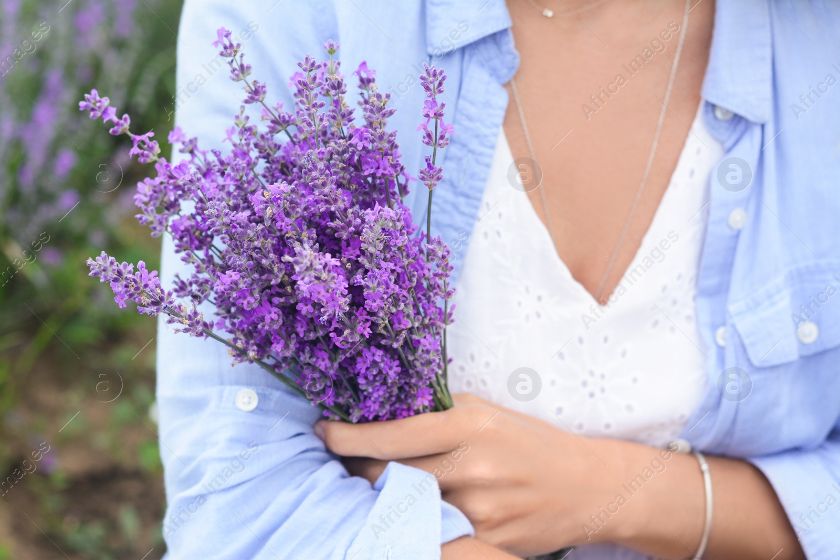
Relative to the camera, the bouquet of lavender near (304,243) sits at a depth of thirty-eight centimetres.
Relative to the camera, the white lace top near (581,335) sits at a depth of fifty-five centimetres.
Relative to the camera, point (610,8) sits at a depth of fifty-six centimetres.
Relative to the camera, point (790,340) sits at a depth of fifty-four centimetres.
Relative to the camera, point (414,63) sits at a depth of fifty-one centimetres.
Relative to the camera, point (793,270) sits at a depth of fifty-four centimetres.
